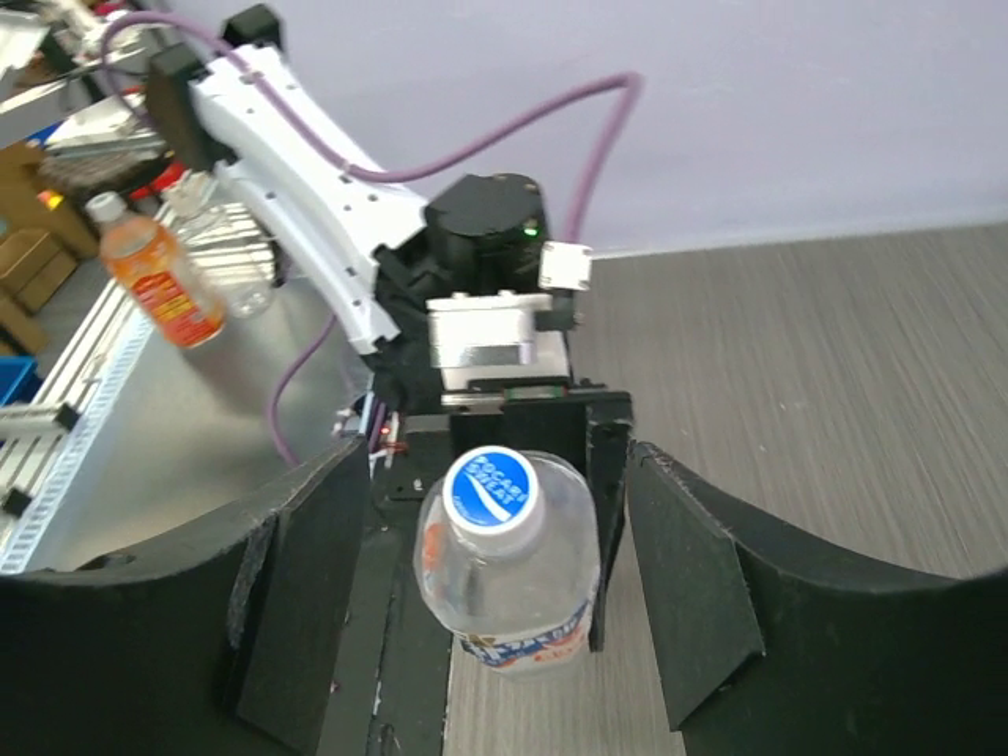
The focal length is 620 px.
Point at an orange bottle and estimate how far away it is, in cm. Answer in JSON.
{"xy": [145, 259], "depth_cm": 69.5}
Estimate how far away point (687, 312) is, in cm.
70.8
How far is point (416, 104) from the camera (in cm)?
71.9
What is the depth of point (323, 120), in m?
0.422
